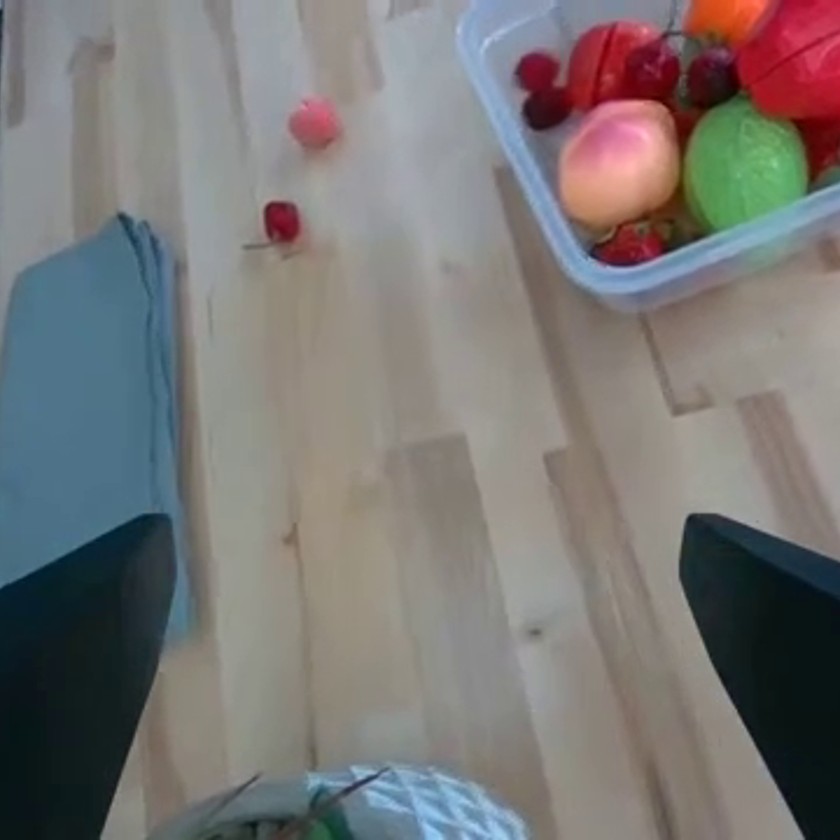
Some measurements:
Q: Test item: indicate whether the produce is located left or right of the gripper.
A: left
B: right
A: B
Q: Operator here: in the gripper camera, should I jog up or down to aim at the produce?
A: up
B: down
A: A
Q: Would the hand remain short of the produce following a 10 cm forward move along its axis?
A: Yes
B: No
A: A
